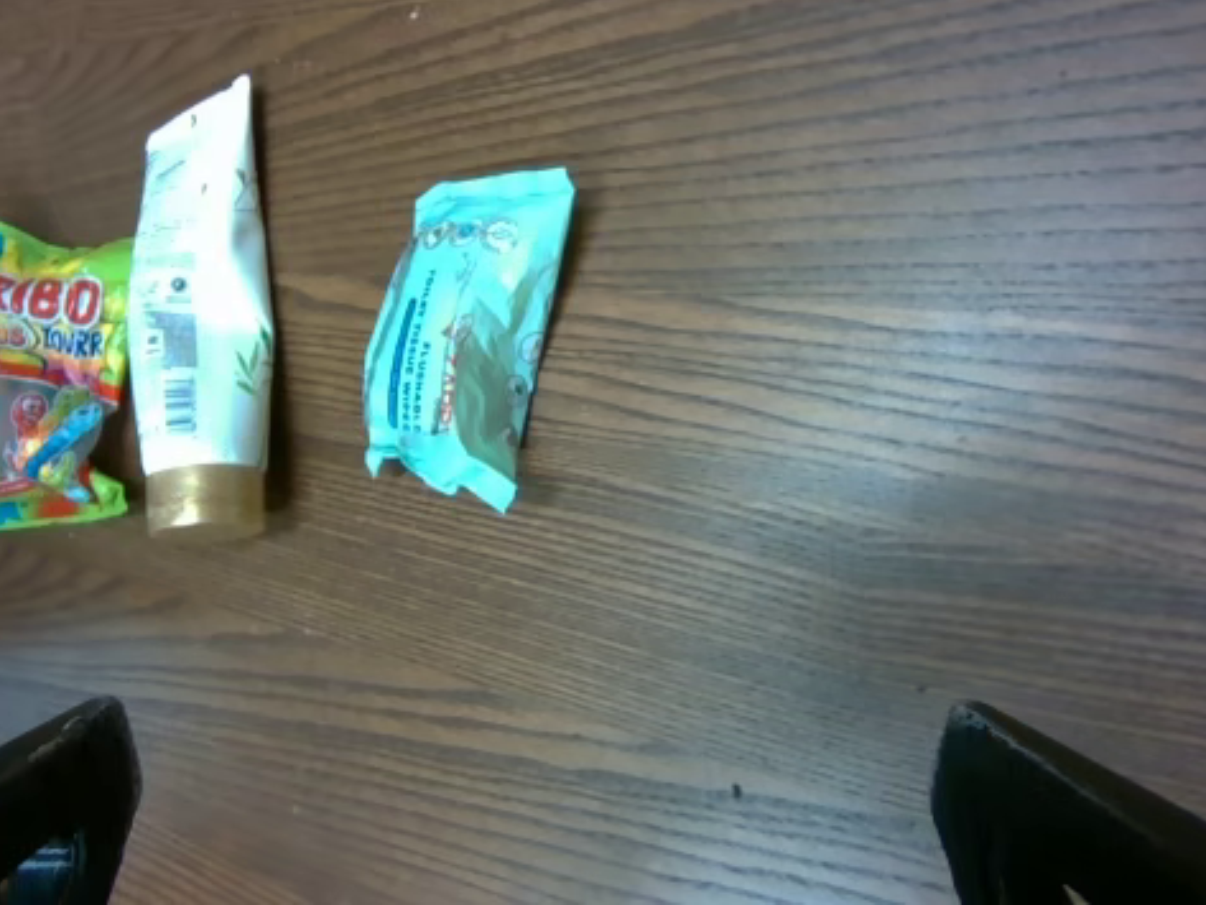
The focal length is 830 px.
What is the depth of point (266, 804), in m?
0.388
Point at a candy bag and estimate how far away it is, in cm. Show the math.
Location: (19, 296)
Endpoints: (24, 235), (24, 526)
Apparent span = 526 - 235 = 291 px
Real span ≈ 15.9 cm
Distance = focal length × real span / apparent span = 830 × 15.9 / 291 = 45.4 cm
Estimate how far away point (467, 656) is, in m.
0.340
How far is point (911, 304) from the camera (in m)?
0.267
